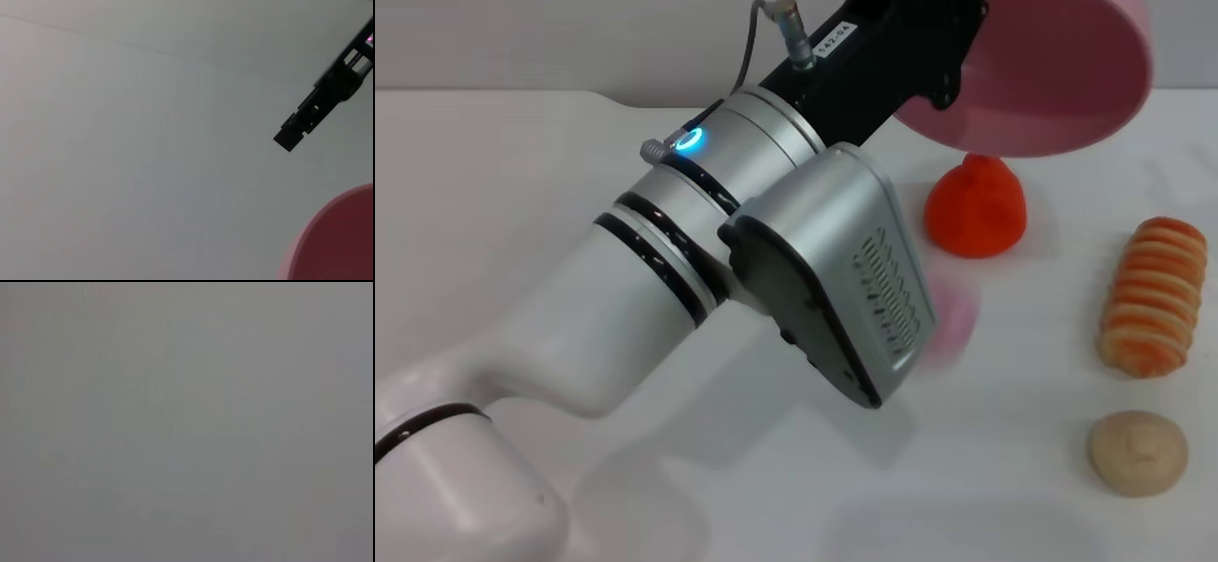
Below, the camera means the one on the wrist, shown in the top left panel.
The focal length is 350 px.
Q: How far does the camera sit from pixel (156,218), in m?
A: 0.520 m.
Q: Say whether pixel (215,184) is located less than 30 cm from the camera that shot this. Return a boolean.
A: False
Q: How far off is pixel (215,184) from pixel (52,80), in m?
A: 0.340 m.
